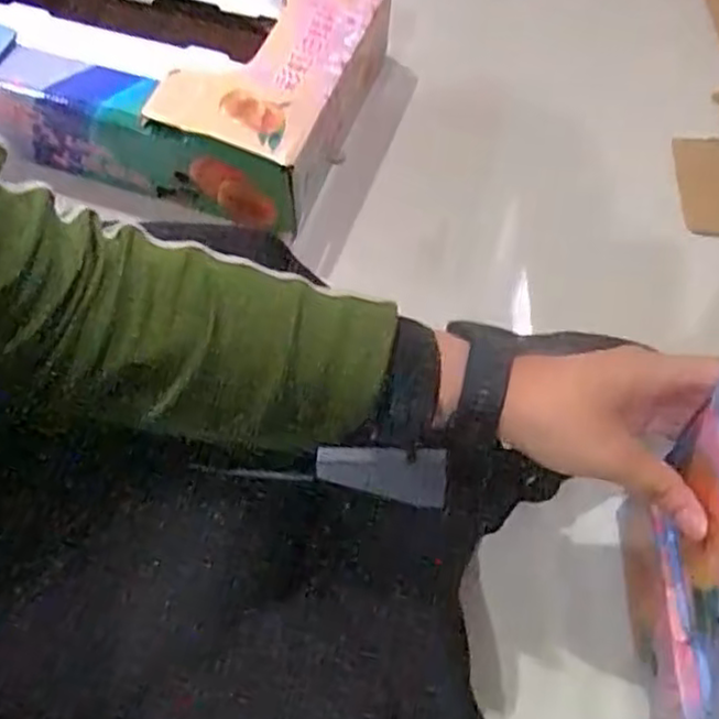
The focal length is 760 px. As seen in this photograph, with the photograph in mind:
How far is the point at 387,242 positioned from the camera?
41.56 inches

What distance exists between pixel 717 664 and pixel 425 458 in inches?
6.59

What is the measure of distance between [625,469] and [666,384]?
48 millimetres

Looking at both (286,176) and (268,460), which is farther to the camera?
(286,176)

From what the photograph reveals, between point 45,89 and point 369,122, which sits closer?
point 45,89

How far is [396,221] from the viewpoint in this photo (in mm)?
1046

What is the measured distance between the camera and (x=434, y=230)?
1021mm

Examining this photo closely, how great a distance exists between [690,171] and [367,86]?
330 mm

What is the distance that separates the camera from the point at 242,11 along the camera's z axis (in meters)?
0.64

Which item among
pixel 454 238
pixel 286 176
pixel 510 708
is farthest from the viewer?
pixel 454 238

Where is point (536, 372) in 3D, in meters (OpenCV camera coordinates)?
(0.093, 0.006, 0.401)

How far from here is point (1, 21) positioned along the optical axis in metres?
0.63

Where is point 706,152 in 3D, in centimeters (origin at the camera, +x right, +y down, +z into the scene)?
(33.5, -19.9, 70.8)

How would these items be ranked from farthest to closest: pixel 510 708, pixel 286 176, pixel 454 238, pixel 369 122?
pixel 454 238 → pixel 369 122 → pixel 286 176 → pixel 510 708

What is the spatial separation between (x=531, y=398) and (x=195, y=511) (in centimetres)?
17.9

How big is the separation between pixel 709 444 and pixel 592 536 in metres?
0.16

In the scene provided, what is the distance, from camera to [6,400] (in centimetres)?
35.6

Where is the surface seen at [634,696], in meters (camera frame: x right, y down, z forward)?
(0.171, 0.206, 0.499)

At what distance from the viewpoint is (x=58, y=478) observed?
371 millimetres

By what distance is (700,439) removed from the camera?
0.40m

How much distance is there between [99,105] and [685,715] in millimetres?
563

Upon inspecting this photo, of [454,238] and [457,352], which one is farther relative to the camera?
[454,238]

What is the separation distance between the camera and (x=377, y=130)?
2.721 ft
